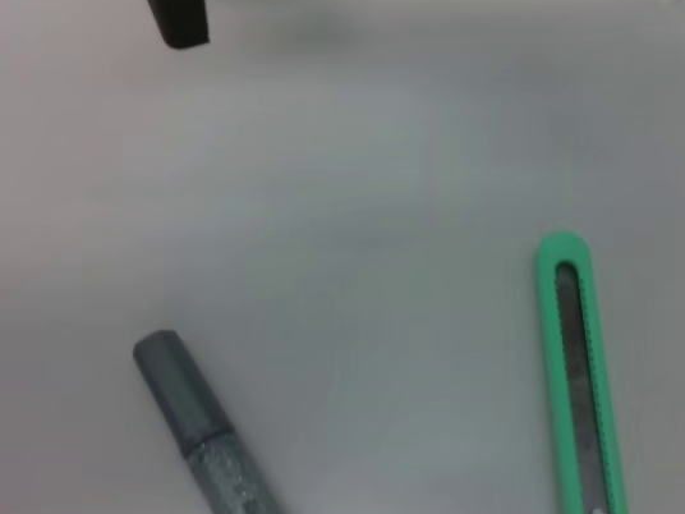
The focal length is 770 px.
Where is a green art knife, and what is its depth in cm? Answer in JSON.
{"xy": [589, 471], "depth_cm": 19.3}
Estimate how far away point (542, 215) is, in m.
0.228
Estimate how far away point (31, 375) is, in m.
0.207
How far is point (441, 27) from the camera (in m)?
0.254
